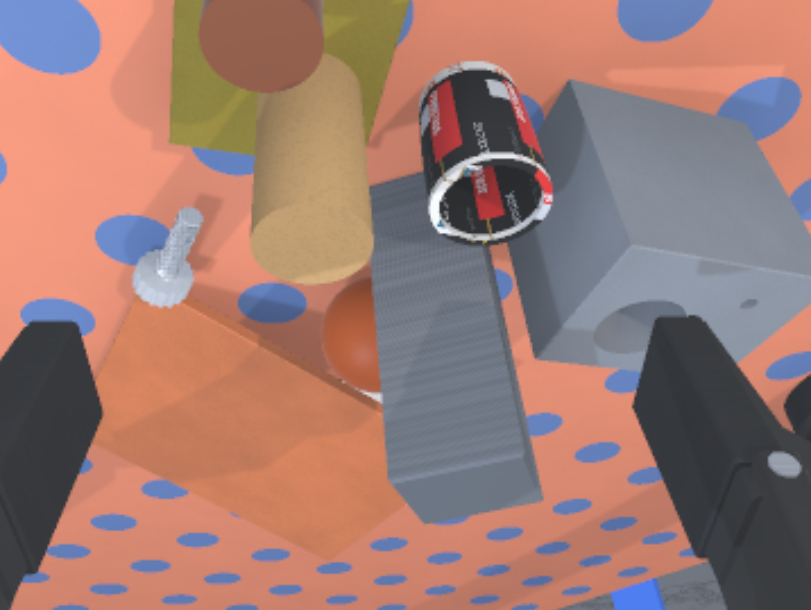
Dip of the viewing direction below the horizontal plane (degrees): 36
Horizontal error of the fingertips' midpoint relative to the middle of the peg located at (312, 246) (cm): 1.1
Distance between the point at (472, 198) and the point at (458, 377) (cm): 5.4
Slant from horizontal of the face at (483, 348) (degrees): 90
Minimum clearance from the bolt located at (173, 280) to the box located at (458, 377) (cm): 5.2
